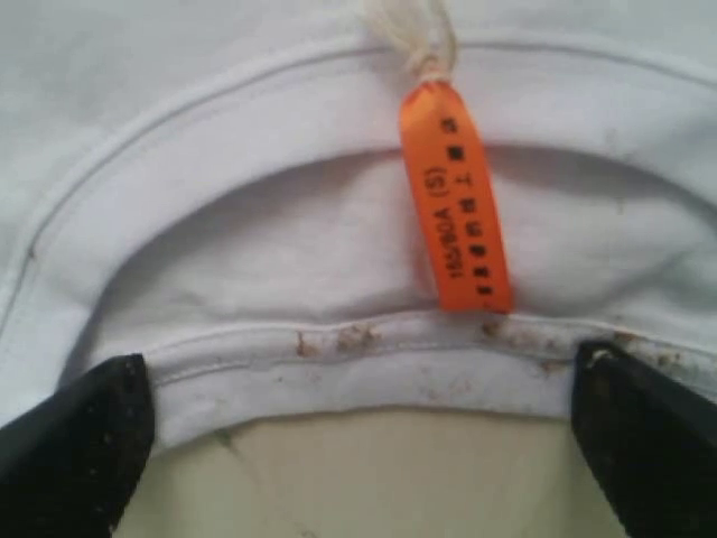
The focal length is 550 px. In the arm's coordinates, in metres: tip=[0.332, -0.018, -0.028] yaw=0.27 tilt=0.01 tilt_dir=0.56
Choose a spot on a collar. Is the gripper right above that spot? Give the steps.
Collar: pixel (337, 359)
Spot straight below the gripper: (363, 392)
Gap right in the image ≈ -0.006 m
Gap up in the image ≈ 0.010 m
Image right, in the arm's axes = (cos(yaw), sin(yaw)) = (cos(0.27), sin(0.27)) = (0.964, 0.267)
Image up, in the arm's axes = (-sin(yaw), cos(yaw)) = (-0.267, 0.964)
Move = gap right * image right + gap up * image up = -0.006 * (0.964, 0.267) + 0.010 * (-0.267, 0.964) = (-0.008, 0.008) m
Goal = tip + move = (0.332, -0.018) + (-0.008, 0.008) = (0.324, -0.010) m
Distance to move = sqrt((-0.008)^2 + 0.008^2) = 0.011 m
Lined up (within 0.02 m)? 0.011 < 0.02, so yes
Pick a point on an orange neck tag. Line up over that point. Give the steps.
Orange neck tag: pixel (454, 202)
Spot straight below the gripper: (363, 392)
Gap right in the image ≈ 0.015 m
Gap up in the image ≈ 0.046 m
Image right, in the arm's axes = (cos(yaw), sin(yaw)) = (cos(0.27), sin(0.27)) = (0.964, 0.267)
Image up, in the arm's axes = (-sin(yaw), cos(yaw)) = (-0.267, 0.964)
Move = gap right * image right + gap up * image up = 0.015 * (0.964, 0.267) + 0.046 * (-0.267, 0.964) = (0.002, 0.048) m
Goal = tip + move = (0.332, -0.018) + (0.002, 0.048) = (0.334, 0.030) m
Distance to move = sqrt(0.002^2 + 0.048^2) = 0.048 m
Already lined up (within 0.02 m)? 0.048 >= 0.02, so no
